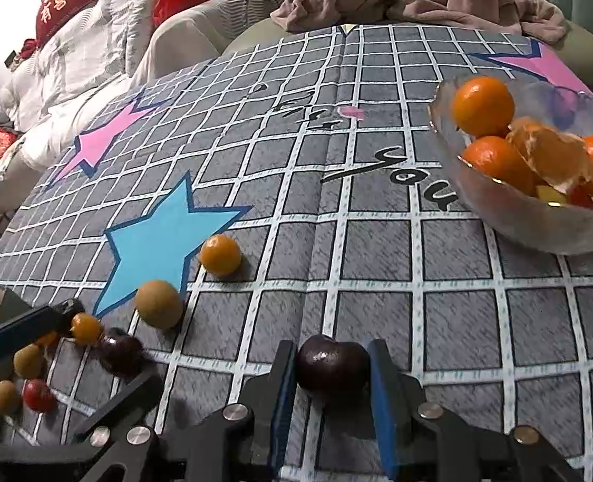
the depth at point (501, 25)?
around 49.1 centimetres
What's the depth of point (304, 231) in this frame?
around 17.8 centimetres
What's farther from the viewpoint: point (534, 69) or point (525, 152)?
point (534, 69)
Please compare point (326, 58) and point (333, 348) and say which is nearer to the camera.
point (333, 348)
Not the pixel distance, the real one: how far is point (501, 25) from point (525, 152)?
around 66.3 centimetres
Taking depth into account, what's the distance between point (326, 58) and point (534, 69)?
around 23.7 centimetres
